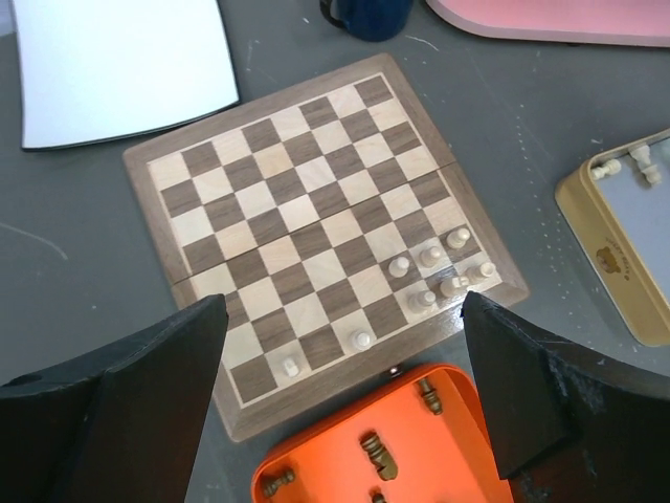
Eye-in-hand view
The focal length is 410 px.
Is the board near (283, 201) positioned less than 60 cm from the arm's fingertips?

Yes.

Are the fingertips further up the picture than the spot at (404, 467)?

Yes.

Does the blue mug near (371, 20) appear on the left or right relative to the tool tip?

Right.

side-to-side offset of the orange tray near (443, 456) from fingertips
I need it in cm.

8.7 cm to the right.

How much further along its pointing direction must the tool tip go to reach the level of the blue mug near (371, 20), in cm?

Roughly 38.5 cm.

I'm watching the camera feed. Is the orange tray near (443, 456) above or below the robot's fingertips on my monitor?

Below.

